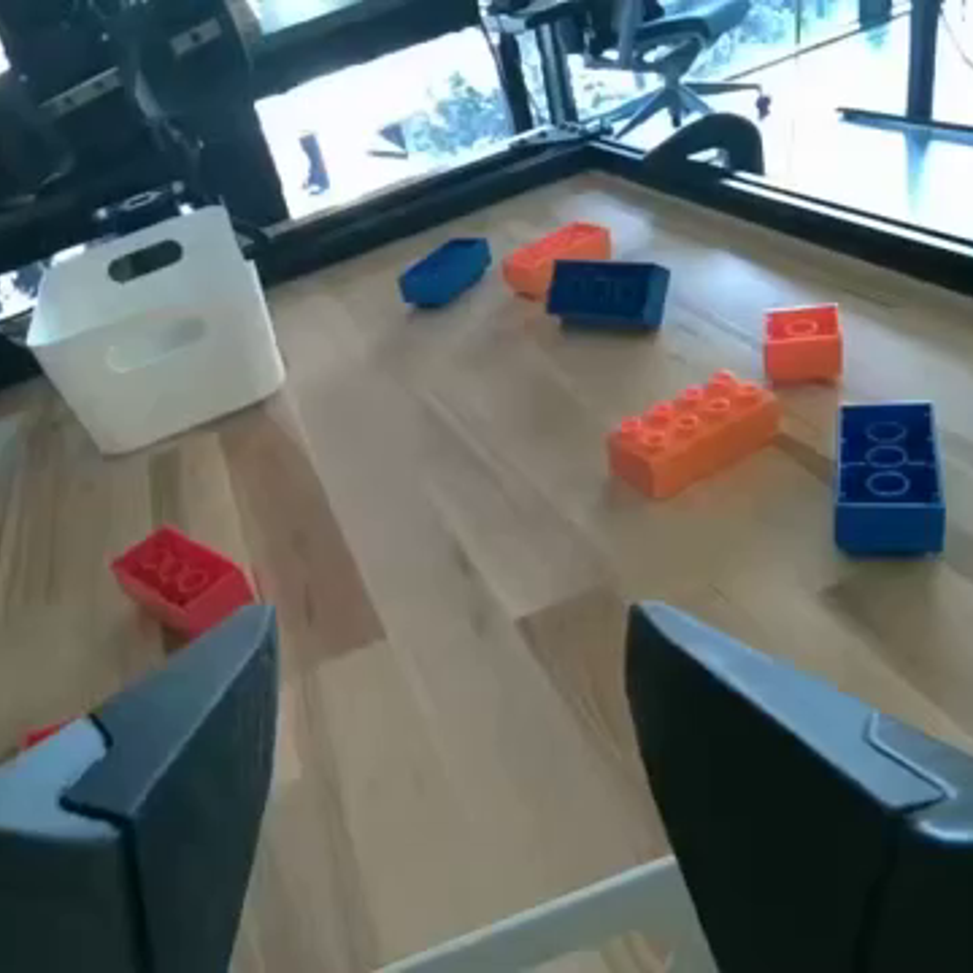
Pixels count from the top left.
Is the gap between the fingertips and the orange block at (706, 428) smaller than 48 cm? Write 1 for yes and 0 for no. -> 1
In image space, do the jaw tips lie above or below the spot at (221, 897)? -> above
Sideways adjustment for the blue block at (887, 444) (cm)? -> right 17.2 cm
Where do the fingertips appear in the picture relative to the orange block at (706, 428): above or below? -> below
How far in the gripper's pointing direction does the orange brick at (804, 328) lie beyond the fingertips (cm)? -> 29.6 cm
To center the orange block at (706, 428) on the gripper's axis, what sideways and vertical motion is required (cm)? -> right 12.2 cm and down 4.6 cm
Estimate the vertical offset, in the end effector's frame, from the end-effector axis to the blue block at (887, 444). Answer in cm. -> down 3.9 cm
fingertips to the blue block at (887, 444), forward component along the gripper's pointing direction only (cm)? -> 20.4 cm
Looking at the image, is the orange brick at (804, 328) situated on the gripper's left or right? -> right
